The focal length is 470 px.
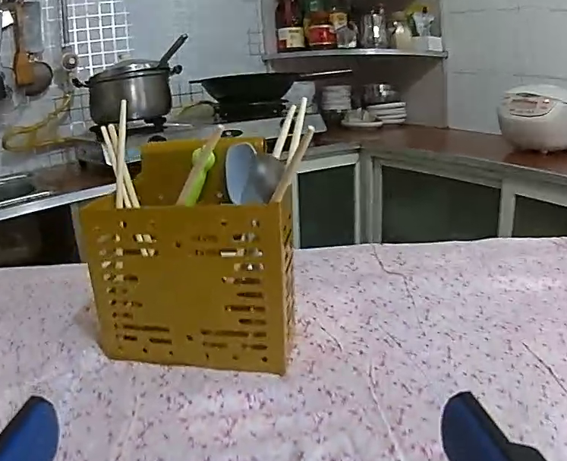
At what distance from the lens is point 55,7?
1.327 meters

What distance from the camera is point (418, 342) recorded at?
372mm

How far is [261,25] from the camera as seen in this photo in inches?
72.82

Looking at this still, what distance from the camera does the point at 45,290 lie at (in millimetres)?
483

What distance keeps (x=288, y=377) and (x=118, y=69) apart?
3.614 ft

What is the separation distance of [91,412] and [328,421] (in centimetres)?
16.6

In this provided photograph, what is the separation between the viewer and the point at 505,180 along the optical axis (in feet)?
3.609

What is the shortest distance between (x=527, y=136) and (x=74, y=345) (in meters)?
1.298

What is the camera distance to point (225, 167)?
0.376 metres

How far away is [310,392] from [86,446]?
159 mm

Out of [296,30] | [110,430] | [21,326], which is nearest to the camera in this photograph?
[110,430]

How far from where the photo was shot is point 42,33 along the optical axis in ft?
4.306

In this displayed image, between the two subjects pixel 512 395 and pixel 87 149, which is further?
pixel 87 149

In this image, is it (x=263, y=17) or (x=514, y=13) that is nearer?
(x=514, y=13)

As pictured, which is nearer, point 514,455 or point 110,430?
point 514,455

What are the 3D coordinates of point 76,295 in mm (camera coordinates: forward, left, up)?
(468, 224, -68)

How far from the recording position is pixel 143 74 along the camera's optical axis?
3.916 ft

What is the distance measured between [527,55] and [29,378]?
1.772 metres

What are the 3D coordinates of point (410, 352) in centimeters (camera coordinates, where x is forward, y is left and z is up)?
(36.0, -10.4, -9.7)

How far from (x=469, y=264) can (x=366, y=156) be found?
1024mm

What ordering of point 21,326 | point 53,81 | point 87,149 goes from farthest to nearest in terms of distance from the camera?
point 53,81, point 87,149, point 21,326

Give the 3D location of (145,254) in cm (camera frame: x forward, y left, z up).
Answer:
(32.9, 10.0, -1.7)

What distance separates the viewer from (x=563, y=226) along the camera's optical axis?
3.308 ft
